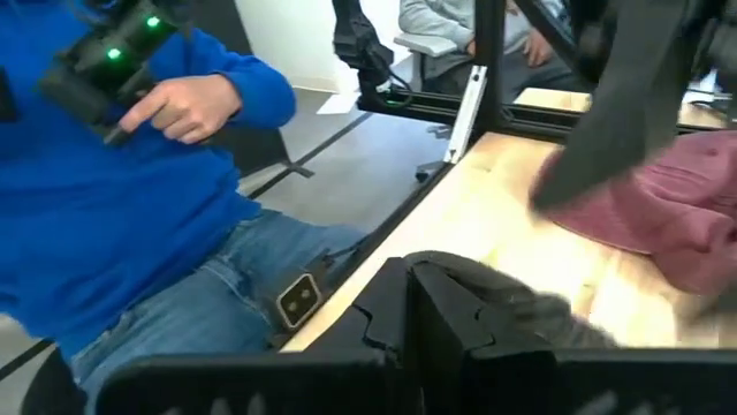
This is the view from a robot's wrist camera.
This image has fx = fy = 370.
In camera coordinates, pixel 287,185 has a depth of 85.4 in.
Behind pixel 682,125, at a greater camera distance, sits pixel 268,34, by 99.3 in.
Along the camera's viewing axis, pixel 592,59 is 5.5 in out.
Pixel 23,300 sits 19.7 in from the camera.
